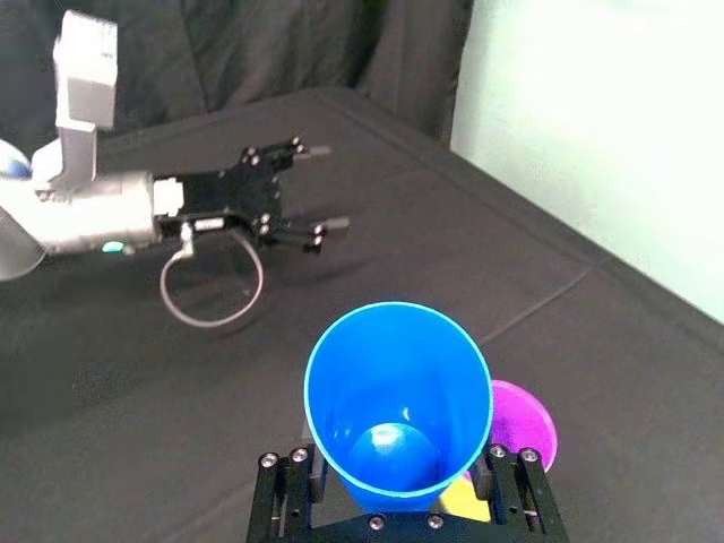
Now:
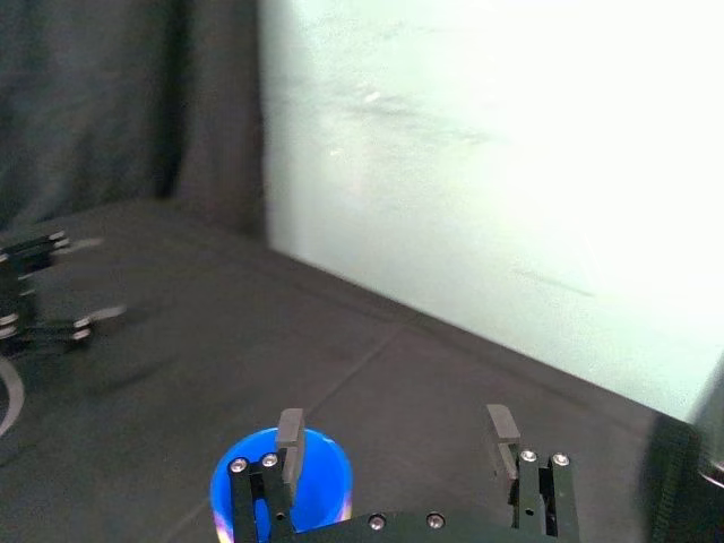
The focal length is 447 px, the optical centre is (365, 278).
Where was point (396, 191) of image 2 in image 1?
[607, 104]
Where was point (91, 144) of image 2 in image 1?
[300, 25]
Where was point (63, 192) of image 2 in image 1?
[272, 74]
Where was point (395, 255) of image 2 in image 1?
[584, 175]
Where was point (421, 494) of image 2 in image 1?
[589, 444]
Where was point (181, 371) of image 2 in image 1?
[376, 274]
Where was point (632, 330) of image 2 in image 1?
out of view
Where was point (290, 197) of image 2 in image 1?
[477, 93]
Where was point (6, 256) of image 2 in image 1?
[258, 157]
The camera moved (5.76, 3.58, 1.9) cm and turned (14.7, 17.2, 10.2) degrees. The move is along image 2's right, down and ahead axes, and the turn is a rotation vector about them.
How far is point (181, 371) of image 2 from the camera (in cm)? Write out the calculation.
Same point in image 1: (376, 274)
Lens distortion: small
Without the rotation = (376, 274) rotated by (-14.7, -17.2, -10.2) degrees = (247, 404)
Disparity in x = 247 - 181 = 66 px
Pixels from centre = 247 - 365 = -118 px
Depth = (focal length * move right - pixels from centre * move ahead) / disparity = (447 * 5.76 - (-118) * 1.9) / 66 = (2574.72 - (-224.2)) / 66 = 2798.92 / 66 = 42.4 cm
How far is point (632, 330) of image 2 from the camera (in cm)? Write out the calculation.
Same point in image 1: out of view, so can't triangulate
Depth: about 64.5 cm
